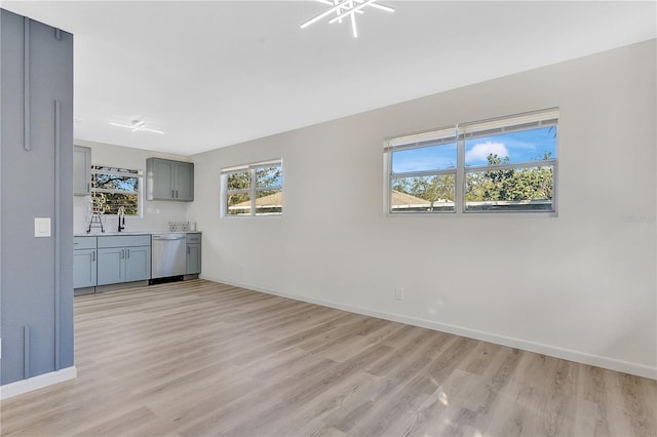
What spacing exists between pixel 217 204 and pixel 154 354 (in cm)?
373

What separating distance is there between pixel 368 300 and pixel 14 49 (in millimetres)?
3768

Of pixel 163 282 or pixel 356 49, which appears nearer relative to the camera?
pixel 356 49

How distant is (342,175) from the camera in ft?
14.0

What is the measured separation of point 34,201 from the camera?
7.18 feet

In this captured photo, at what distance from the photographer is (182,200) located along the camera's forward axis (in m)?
6.59

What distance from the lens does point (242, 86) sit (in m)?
3.30

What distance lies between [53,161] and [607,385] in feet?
13.6

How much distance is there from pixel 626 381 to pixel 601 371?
16cm

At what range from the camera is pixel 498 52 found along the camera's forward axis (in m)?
2.63

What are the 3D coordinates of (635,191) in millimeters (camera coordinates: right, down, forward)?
(2316, -205, 2479)

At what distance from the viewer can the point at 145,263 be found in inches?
221

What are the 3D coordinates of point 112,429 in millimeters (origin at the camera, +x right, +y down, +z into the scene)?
(-1165, 1137, 1773)

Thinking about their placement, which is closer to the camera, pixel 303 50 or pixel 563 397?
pixel 563 397

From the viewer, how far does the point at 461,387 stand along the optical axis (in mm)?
2273

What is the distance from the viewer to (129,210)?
19.9ft

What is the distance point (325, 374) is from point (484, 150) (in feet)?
8.37

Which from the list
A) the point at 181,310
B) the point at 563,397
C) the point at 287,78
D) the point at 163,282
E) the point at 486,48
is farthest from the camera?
the point at 163,282

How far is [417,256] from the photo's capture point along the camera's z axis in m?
3.60

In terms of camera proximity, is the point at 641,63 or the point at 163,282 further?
the point at 163,282

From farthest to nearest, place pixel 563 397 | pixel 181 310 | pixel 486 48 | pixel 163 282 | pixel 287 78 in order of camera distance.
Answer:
pixel 163 282, pixel 181 310, pixel 287 78, pixel 486 48, pixel 563 397

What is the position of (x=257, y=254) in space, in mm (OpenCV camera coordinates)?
(-1164, 595, 5371)

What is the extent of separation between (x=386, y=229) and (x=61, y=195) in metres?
3.00
